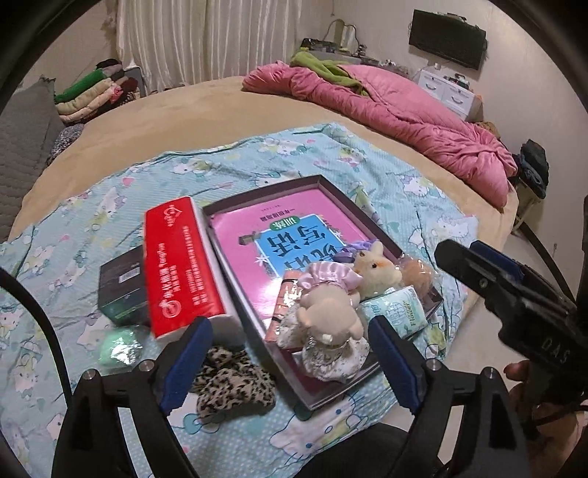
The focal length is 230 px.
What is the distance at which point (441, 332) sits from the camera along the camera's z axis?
0.845 feet

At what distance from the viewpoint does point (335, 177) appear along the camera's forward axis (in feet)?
1.467

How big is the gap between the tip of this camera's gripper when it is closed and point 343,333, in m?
0.065

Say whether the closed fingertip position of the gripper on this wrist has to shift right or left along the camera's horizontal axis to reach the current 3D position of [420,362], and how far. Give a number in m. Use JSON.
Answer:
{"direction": "right", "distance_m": 0.052}

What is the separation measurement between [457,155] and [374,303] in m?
0.666

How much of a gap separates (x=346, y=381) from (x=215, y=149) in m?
0.551

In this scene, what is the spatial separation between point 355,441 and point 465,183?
29.22 inches

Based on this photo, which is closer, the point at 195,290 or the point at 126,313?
the point at 195,290

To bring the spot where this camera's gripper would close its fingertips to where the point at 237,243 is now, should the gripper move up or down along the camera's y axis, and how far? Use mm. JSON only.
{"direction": "up", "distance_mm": 53}

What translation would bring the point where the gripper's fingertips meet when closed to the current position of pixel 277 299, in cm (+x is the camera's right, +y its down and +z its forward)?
(-1.6, 1.4, 12.3)

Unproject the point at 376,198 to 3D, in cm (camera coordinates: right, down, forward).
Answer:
(16.5, -11.6, 41.2)

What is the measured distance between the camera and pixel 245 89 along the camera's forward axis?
0.962 metres

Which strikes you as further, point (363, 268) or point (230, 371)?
point (363, 268)

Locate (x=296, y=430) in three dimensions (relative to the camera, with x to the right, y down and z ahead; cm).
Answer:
(0.5, 17.8, 18.2)

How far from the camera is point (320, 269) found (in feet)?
0.738

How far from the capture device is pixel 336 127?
0.591 m

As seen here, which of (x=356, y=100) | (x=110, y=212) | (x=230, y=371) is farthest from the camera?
(x=356, y=100)

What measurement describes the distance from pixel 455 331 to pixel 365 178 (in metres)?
0.353

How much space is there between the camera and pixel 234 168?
17.31 inches

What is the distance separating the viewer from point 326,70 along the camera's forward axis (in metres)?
0.796

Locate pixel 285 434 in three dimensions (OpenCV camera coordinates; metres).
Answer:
(-0.006, 0.182, 0.179)

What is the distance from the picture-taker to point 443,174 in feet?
1.755

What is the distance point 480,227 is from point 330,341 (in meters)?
0.520

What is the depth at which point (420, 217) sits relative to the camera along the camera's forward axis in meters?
0.387

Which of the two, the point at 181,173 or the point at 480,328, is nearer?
the point at 181,173

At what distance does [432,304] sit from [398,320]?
89 mm

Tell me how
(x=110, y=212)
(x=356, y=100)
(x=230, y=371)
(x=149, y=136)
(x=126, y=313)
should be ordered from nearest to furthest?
(x=230, y=371) < (x=126, y=313) < (x=110, y=212) < (x=149, y=136) < (x=356, y=100)
